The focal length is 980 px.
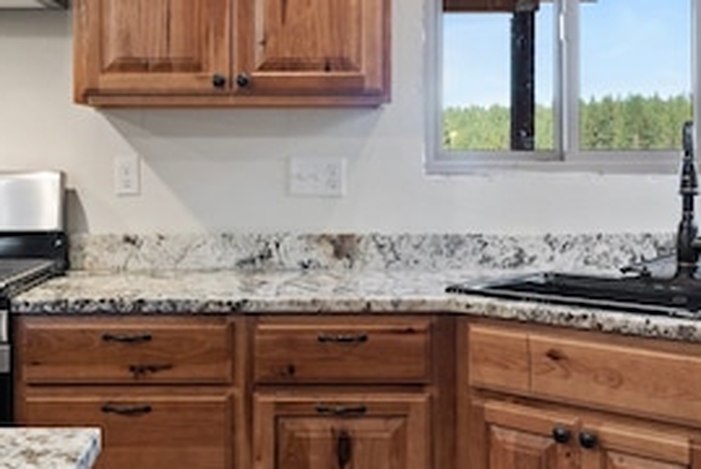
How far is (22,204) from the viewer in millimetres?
2743

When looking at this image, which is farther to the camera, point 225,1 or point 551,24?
point 551,24

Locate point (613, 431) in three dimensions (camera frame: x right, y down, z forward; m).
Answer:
(0.54, 0.40, 2.11)

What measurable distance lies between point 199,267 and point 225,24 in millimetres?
752

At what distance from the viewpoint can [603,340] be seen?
2114 mm

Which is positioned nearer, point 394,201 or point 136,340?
point 136,340

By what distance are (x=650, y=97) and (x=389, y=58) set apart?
0.93m

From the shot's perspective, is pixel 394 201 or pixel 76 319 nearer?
pixel 76 319

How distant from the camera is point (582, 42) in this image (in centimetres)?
298

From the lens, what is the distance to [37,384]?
226cm

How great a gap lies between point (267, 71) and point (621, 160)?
1153mm

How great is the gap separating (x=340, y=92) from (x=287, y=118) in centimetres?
37

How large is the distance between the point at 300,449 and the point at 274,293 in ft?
1.19

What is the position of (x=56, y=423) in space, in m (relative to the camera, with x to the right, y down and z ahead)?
(-0.68, 0.43, 2.26)

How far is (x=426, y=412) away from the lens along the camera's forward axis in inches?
91.4

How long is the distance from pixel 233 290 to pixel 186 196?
559mm

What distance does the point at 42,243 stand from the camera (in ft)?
9.03

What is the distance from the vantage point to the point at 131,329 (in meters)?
2.28

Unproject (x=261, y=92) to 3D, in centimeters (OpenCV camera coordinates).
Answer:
(-23, -37, 250)

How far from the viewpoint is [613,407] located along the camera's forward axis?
6.92 feet

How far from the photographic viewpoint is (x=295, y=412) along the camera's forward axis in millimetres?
2306
